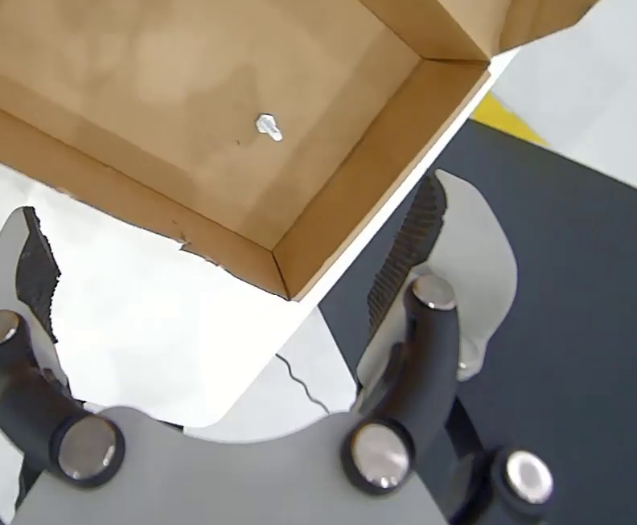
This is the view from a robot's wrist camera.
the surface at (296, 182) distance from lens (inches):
12.6
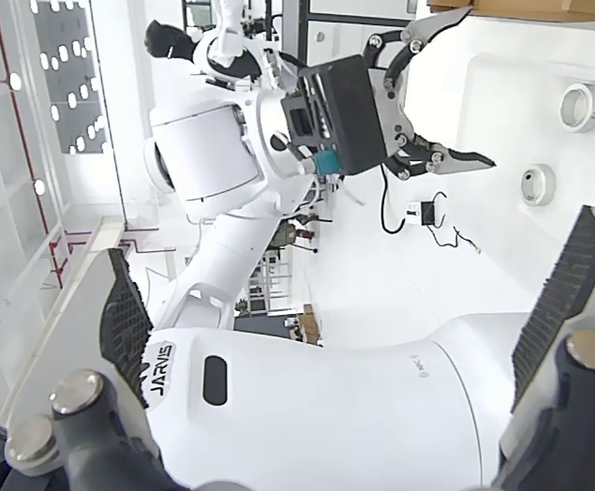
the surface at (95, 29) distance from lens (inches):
213.6
